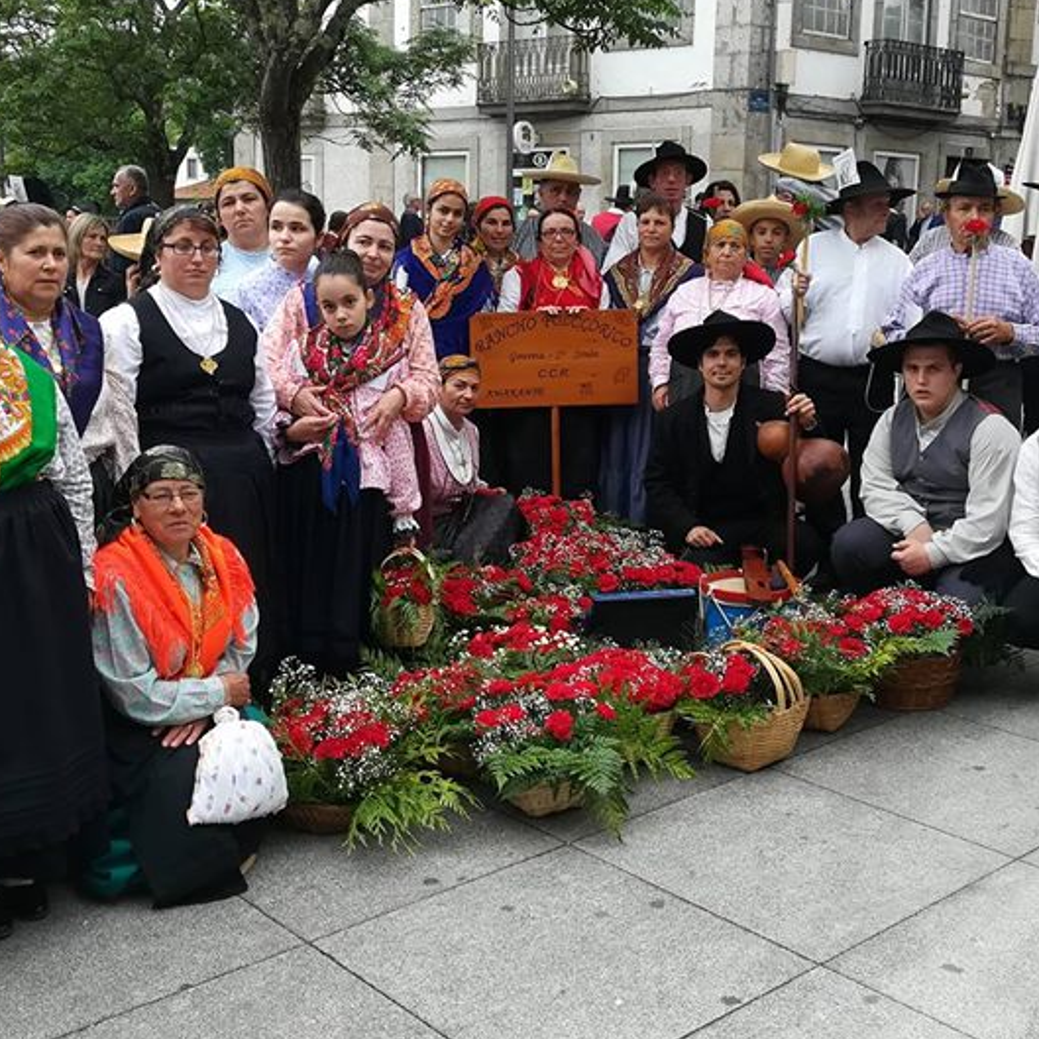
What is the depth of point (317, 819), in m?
4.215
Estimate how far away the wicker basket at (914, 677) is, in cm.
537.9
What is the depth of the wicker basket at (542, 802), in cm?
430.9
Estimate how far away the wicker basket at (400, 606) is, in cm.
539.1
